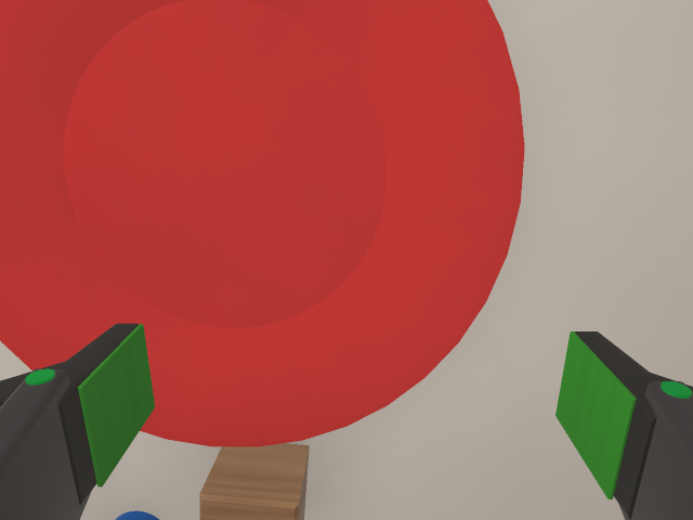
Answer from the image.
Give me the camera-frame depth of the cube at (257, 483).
~18.1 centimetres.
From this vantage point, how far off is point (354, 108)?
~16.9 centimetres.
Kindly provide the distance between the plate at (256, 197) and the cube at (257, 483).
~10.9 centimetres.
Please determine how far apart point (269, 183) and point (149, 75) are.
~5.6 centimetres.
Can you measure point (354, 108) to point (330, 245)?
~5.1 centimetres.
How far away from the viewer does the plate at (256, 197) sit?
~17.8 centimetres.
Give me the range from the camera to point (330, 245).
~18.1 centimetres.
